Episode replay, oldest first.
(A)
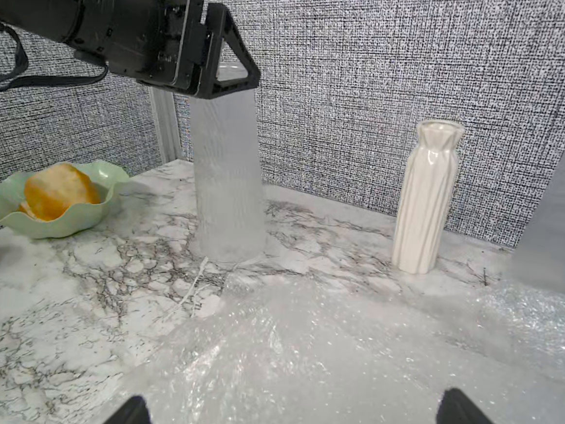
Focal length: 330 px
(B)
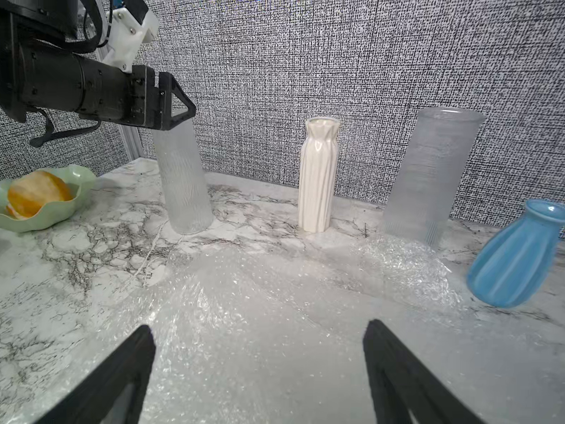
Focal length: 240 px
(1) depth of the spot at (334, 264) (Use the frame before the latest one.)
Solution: About 19.5in.
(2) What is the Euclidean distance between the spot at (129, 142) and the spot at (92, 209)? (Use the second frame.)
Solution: About 11.1in.
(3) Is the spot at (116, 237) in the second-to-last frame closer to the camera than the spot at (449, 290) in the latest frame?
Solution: No.
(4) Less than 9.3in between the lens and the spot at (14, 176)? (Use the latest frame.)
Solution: No.
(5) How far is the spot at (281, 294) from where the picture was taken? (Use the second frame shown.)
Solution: About 13.9in.
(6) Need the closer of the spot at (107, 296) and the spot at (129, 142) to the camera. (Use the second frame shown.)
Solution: The spot at (107, 296).
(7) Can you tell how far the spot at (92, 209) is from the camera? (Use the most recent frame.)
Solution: About 21.0in.
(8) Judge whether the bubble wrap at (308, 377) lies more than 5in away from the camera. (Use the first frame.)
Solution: Yes.
